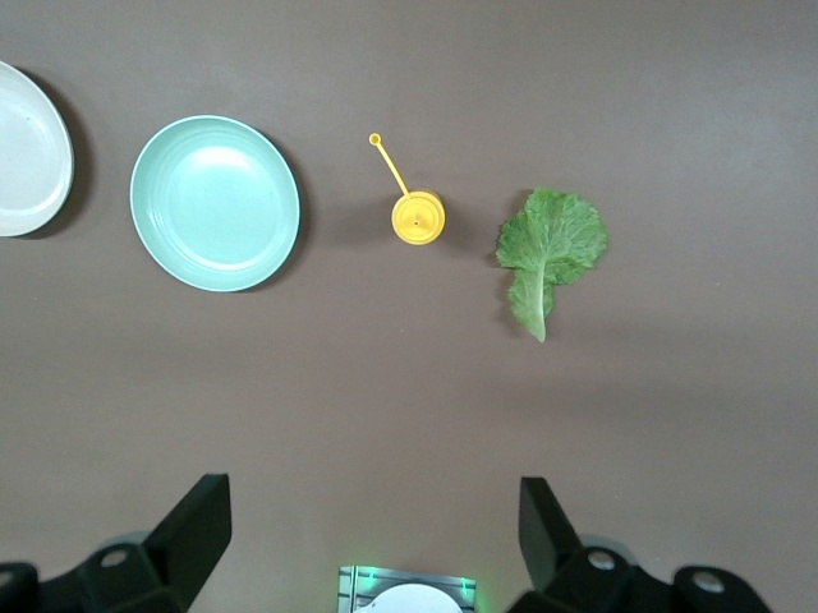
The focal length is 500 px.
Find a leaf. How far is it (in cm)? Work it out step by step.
Pixel: (555, 239)
Edge pixels: (510, 302), (580, 199)
Size in the image = sqrt((580 - 510)**2 + (302 - 199)**2) = 125 px
Real size ~ 14.1 cm
Distance = focal length * real size / size in the image = 500 * 14.1 / 125 = 56.4 cm
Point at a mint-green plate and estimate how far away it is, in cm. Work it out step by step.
Pixel: (214, 194)
Edge pixels: (214, 116), (214, 290)
Size in the image = 290 - 116 = 174 px
Real size ~ 20.0 cm
Distance = focal length * real size / size in the image = 500 * 20.0 / 174 = 57.5 cm
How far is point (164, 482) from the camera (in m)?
0.692
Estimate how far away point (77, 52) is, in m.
0.559
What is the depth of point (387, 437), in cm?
65.5
